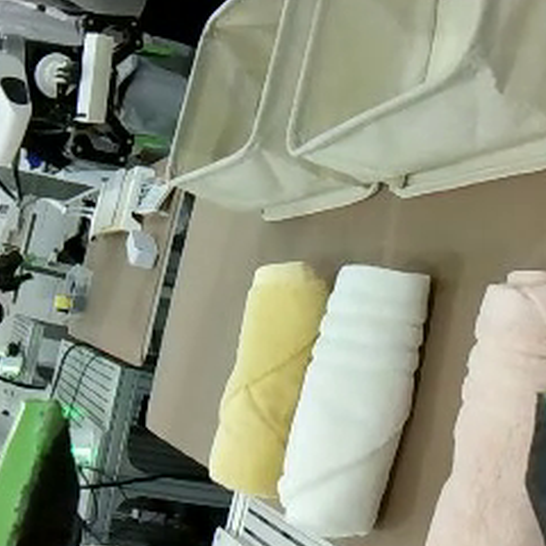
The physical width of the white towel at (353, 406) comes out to 8.3 cm.
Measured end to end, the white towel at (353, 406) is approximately 20.8 cm.
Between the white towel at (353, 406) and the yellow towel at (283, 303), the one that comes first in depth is the white towel.
